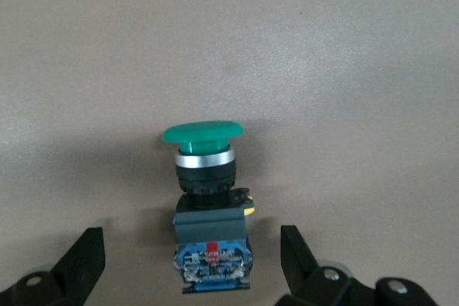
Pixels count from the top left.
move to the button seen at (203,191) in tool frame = 1 centimetre right, 3 centimetres up, 2 centimetres back
